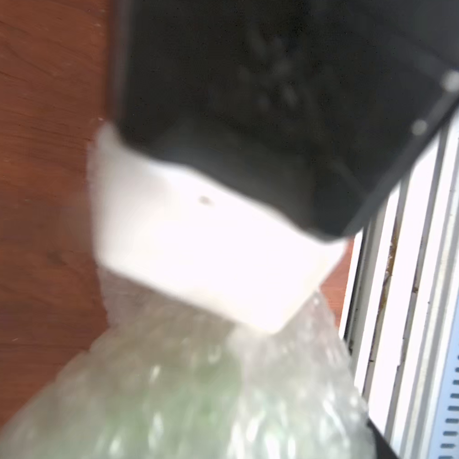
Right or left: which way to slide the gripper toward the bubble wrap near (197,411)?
Left.

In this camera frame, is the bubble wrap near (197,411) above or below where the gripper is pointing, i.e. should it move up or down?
Up.

